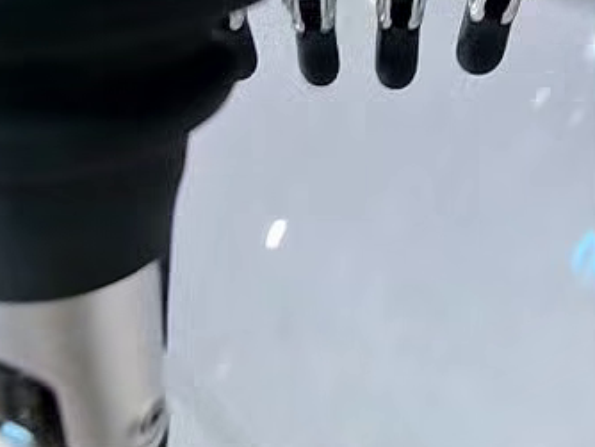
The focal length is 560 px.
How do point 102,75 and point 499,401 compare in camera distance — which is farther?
point 499,401

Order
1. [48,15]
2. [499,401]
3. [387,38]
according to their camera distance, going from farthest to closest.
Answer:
[499,401]
[387,38]
[48,15]

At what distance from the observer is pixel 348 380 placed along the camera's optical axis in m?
0.559

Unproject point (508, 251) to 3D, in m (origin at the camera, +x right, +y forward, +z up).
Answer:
(0.207, 0.535, -0.028)

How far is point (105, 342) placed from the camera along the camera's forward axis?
0.235ft

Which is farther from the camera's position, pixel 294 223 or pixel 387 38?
pixel 294 223

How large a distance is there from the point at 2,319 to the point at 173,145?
0.026 meters

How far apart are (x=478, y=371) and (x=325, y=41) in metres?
0.410

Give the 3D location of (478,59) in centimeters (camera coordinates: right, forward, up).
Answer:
(6.4, 19.4, 5.8)

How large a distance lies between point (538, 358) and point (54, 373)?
1.678 feet

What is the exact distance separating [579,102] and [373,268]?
0.880ft

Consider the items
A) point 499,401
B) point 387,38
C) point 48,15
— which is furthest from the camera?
point 499,401

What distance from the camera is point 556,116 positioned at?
0.549m

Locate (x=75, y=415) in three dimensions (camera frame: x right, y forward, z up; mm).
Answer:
(-28, 75, -25)

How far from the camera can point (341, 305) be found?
0.582 m

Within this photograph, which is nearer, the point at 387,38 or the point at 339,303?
the point at 387,38

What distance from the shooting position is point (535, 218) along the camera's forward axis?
0.534 metres

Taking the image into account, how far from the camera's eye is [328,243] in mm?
606

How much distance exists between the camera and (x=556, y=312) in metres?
0.508

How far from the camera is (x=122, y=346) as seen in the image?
0.074m

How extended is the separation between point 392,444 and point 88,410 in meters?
0.502

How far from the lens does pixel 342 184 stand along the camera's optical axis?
62.3 centimetres

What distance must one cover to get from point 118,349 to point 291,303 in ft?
1.765
